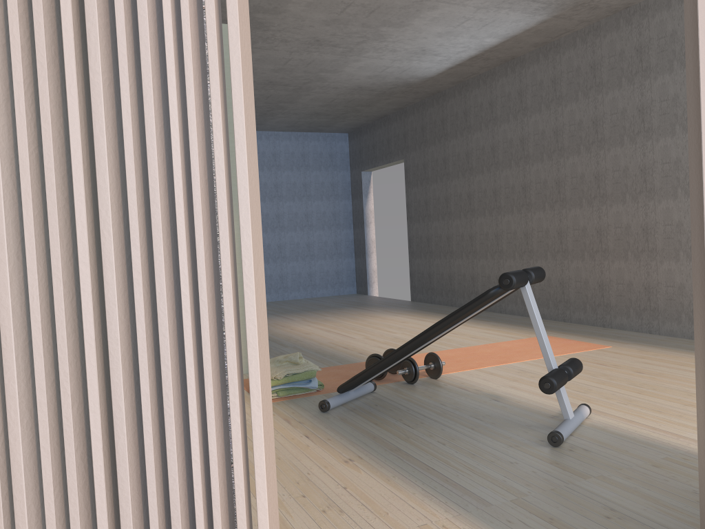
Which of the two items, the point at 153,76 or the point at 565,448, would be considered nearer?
the point at 153,76

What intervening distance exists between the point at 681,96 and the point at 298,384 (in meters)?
3.71

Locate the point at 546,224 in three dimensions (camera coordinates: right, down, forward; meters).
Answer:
(1.98, -0.40, 6.22)

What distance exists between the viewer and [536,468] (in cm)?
238

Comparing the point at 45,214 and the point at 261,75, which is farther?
the point at 261,75

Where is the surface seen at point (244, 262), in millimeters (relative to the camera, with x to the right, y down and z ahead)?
(-150, -3, 842)

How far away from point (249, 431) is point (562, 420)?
1541 mm

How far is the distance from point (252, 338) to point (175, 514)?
249 mm

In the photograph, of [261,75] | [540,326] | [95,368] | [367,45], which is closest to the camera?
[95,368]

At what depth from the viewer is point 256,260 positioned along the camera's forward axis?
86cm

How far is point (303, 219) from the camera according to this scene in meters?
10.2

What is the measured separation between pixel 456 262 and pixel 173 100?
7137 millimetres

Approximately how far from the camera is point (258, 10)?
15.7ft

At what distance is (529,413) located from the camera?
3104mm

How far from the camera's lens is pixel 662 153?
16.3 feet

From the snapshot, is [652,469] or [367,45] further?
[367,45]

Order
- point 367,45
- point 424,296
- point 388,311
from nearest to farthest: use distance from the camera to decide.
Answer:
point 367,45 < point 388,311 < point 424,296

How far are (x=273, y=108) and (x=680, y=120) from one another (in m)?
5.13

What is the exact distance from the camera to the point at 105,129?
763 millimetres

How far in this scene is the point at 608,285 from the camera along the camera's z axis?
18.2 feet

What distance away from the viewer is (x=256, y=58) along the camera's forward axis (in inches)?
237

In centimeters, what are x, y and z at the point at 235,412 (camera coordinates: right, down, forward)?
(-16, 20, 84)

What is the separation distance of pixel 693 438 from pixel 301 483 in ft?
5.53
